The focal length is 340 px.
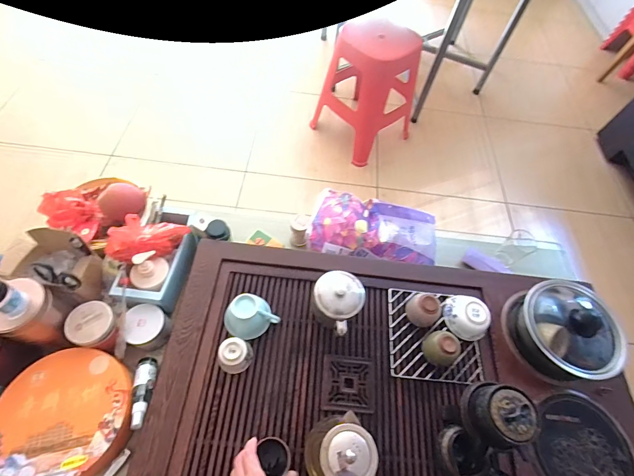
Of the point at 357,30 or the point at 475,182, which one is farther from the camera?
the point at 475,182

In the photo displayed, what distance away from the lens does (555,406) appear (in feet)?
2.13

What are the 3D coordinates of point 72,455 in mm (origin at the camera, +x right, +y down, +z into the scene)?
(-417, 371, 574)

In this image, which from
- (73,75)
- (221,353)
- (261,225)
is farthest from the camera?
(73,75)

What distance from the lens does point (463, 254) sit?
35.30 inches

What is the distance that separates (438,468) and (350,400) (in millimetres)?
188

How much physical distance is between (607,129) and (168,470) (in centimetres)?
203.8

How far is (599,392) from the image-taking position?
66.2cm

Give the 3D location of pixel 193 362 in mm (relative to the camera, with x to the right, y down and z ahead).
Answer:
(-234, 235, 639)

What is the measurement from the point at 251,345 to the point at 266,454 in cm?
18.7

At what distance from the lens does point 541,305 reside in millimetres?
681

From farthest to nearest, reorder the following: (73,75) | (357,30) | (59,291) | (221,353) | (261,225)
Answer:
(73,75) → (357,30) → (261,225) → (59,291) → (221,353)

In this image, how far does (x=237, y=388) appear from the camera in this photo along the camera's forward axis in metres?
0.63

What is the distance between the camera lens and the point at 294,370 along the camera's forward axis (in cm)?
65.2

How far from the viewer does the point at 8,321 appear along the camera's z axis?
0.58 metres

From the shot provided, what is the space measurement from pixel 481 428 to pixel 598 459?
0.927 feet

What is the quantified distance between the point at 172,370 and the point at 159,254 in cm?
25.2

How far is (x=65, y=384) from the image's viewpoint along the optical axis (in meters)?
0.63

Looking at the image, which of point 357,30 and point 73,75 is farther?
point 73,75

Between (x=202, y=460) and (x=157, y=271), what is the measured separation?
1.241ft

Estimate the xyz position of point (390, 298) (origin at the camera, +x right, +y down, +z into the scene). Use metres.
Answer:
(0.161, 0.131, 0.734)

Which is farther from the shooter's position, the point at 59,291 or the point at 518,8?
the point at 518,8

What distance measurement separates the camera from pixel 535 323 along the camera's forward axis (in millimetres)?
653
